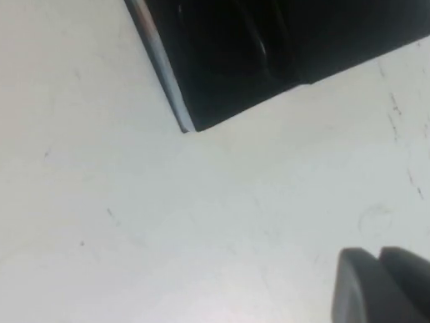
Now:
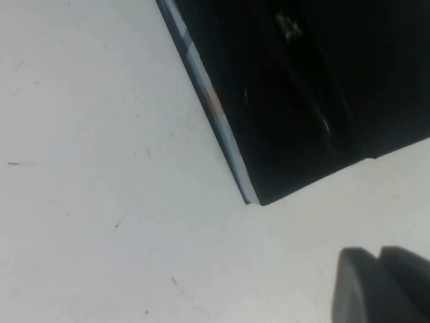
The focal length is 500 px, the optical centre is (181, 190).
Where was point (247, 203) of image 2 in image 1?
[183, 131]
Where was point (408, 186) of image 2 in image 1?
[343, 114]
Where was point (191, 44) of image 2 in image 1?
out of view
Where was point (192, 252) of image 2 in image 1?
[125, 182]
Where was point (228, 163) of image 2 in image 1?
[163, 88]
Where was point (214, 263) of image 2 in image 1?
[149, 193]
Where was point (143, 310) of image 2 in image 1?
[75, 241]
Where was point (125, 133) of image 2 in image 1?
[49, 52]
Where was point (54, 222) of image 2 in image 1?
out of view
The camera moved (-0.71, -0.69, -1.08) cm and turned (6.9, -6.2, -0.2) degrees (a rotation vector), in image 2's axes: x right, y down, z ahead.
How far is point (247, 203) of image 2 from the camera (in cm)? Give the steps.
In image 1: (183, 131)
Lens distortion: small
Without the rotation = (183, 131) rotated by (-6.9, 6.2, 0.2) degrees = (237, 191)
Parallax in y = 191 - 203 = -12 px
Pixels from centre = 191 - 190 = 1 px
Depth = (focal length * move down - pixels from centre * move ahead) / parallax = (500 * (-0.69) - 1 * (-1.08)) / (-12) = (-345 - (-1.08)) / (-12) = -343.92 / (-12) = 28.7 cm
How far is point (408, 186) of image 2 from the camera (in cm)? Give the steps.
In image 1: (343, 114)
Lens distortion: small
Without the rotation = (343, 114) rotated by (-6.9, 6.2, 0.2) degrees = (403, 174)
Parallax in y = 174 - 186 = -12 px
Pixels from centre = 174 - 190 = -16 px
Depth = (focal length * move down - pixels from centre * move ahead) / parallax = (500 * (-0.69) - (-16) * (-1.08)) / (-12) = (-345 - 17.28) / (-12) = -362.28 / (-12) = 30.2 cm
